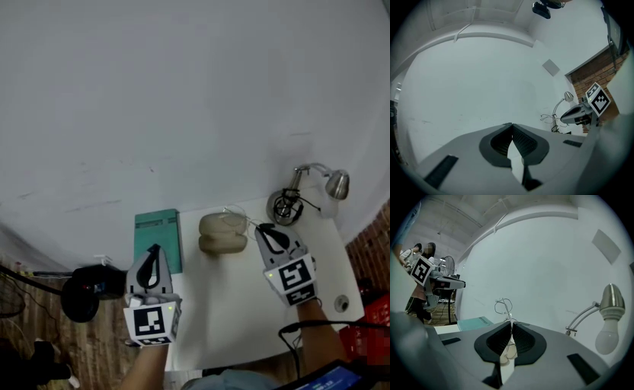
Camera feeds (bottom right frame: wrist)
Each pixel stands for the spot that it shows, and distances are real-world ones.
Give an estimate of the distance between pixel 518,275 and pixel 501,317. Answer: roughly 32.1 cm
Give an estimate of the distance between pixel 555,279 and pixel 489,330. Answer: roughly 35.2 cm
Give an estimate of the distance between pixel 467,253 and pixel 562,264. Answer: roughly 257.8 cm
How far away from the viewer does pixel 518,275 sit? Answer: Approximately 37.7 cm.
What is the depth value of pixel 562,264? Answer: Around 24.9 cm.
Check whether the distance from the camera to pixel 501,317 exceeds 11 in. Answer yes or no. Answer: Yes.
